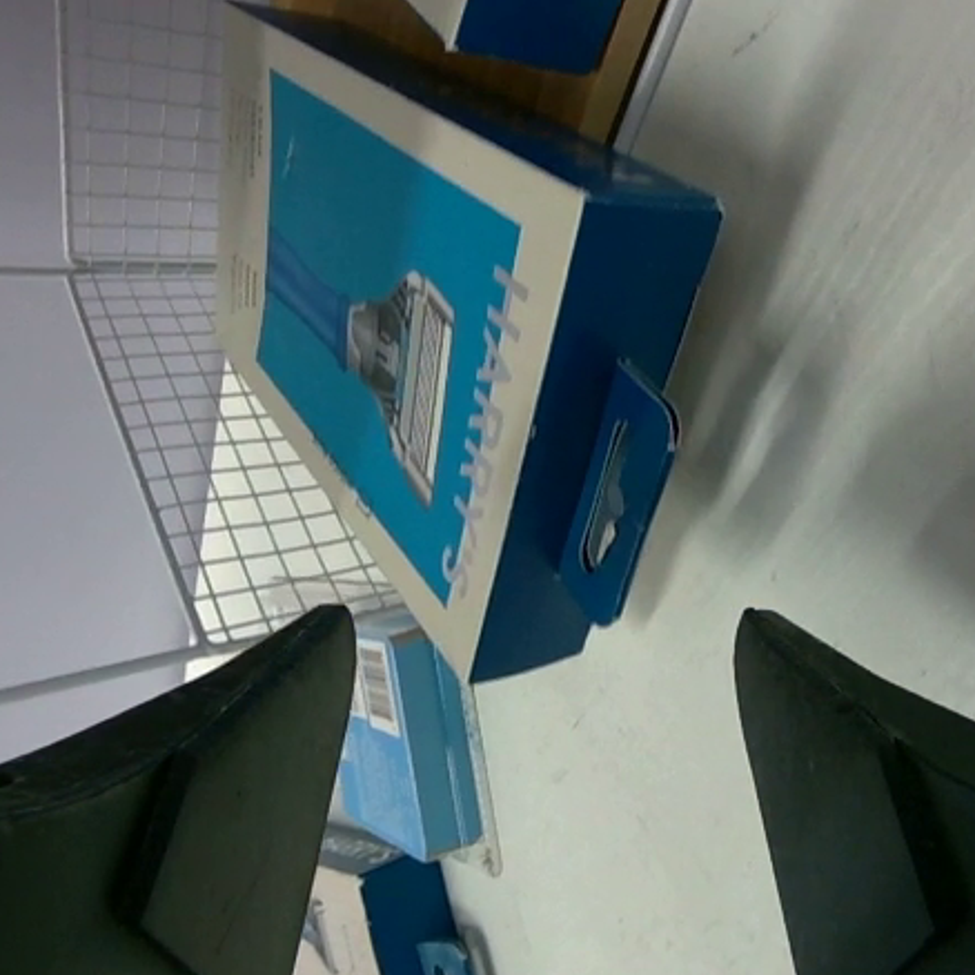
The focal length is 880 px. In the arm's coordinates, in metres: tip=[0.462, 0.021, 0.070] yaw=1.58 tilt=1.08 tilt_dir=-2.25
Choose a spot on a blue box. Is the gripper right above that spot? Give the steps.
Blue box: at (408, 771)
Spot straight below the gripper: (775, 547)
Offset right in the image ≈ -0.128 m
Offset up in the image ≈ -0.113 m
Image right, in the arm's axes = (cos(yaw), sin(yaw)) = (cos(1.58), sin(1.58)) = (-0.009, 1.000)
Image up, in the arm's axes = (-sin(yaw), cos(yaw)) = (-1.000, -0.009)
Move = offset right · image right + offset up · image up = -0.128 · (-0.009, 1.000) + (-0.113) · (-1.000, -0.009) = (0.114, -0.127) m
New position = tip + move = (0.462, 0.021) + (0.114, -0.127) = (0.576, -0.106) m
Length of the move = √(0.114² + (-0.127)²) = 0.171 m
Lined up (within 0.02 m)? 0.171 ≥ 0.02, so no
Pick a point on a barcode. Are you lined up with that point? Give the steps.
Barcode: at (379, 695)
Spot straight below the gripper: (775, 547)
Offset right in the image ≈ -0.147 m
Offset up in the image ≈ -0.093 m
Image right, in the arm's axes = (cos(yaw), sin(yaw)) = (cos(1.58), sin(1.58)) = (-0.009, 1.000)
Image up, in the arm's axes = (-sin(yaw), cos(yaw)) = (-1.000, -0.009)
Move = offset right · image right + offset up · image up = -0.147 · (-0.009, 1.000) + (-0.093) · (-1.000, -0.009) = (0.094, -0.146) m
New position = tip + move = (0.462, 0.021) + (0.094, -0.146) = (0.556, -0.125) m
Length of the move = √(0.094² + (-0.146)²) = 0.174 m
Lined up (within 0.02 m)? 0.174 ≥ 0.02, so no
